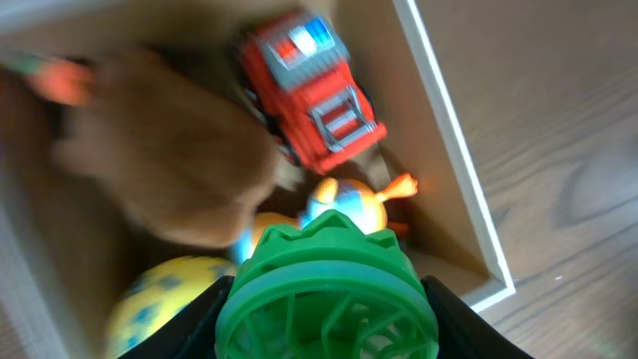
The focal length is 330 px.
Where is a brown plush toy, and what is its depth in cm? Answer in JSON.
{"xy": [175, 150], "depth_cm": 15.7}
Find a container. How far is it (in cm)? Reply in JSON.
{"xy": [72, 254], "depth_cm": 14.3}
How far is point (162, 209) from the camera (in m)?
0.149
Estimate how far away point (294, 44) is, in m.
0.165
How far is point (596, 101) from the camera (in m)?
0.282
